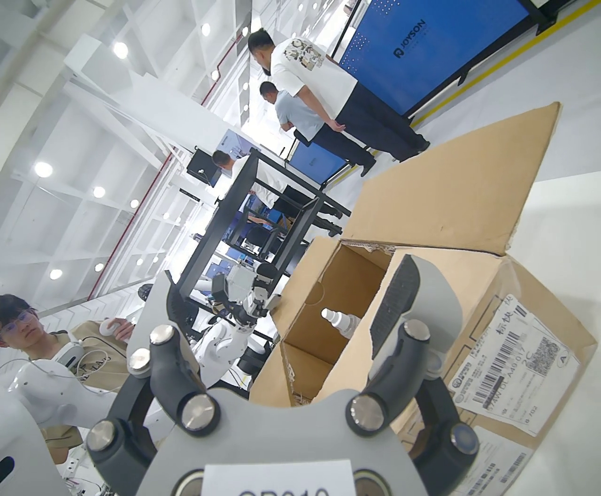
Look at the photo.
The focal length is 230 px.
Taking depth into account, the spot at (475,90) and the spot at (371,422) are 252.8 cm apart.
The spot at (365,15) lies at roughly 176.3 cm from the camera.
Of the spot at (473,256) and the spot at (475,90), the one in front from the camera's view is the spot at (473,256).
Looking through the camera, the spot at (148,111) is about 363.0 cm away.
